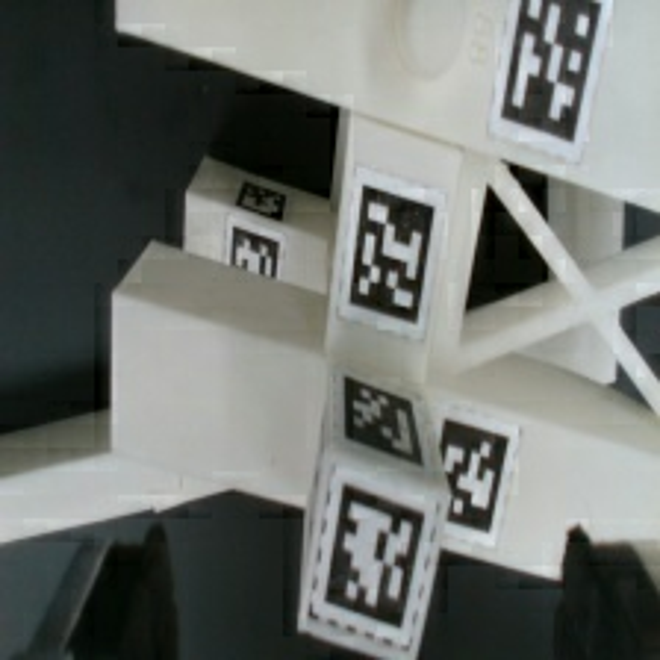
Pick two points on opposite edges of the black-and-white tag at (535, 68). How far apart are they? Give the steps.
Real span ≈ 2.4 cm
Endpoints: (499, 61), (597, 81)
Span in the image = √((597 − 499)² + (81 − 61)²) = 100 px
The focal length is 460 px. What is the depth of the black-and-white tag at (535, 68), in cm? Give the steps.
Depth = focal length × real span / span in the image = 460 × 2.4 / 100 = 11.0 cm
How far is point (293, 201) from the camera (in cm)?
20.7
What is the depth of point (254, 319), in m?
0.13
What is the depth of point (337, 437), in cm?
10.8
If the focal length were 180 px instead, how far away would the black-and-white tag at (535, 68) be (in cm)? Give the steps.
Depth = focal length × real span / span in the image = 180 × 2.4 / 100 = 4.3 cm
